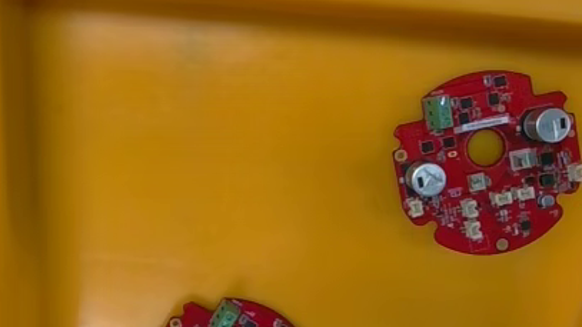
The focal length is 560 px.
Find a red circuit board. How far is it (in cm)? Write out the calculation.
Location: (505, 204)
Opposite edges: (397, 180), (578, 145)
Span in the image = √((578 - 397)² + (180 - 145)²) = 184 px
Actual span ≈ 9.1 cm
Distance from the camera = focal length · actual span / span in the image = 560 · 9.1 / 184 = 27.7 cm
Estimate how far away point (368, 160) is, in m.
0.285
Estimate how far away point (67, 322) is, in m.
0.314
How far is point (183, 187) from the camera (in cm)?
29.0
